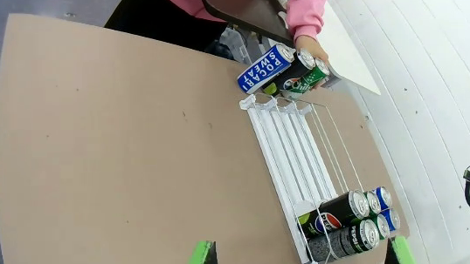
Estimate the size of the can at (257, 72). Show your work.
True size ≈ 14.0 cm
Opposite edges: (239, 86), (290, 49)
Size in pixels = √((290 - 239)² + (86 - 49)²) = 63 px
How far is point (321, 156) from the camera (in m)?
0.813
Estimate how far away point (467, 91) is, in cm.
160.1
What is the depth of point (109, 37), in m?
0.500
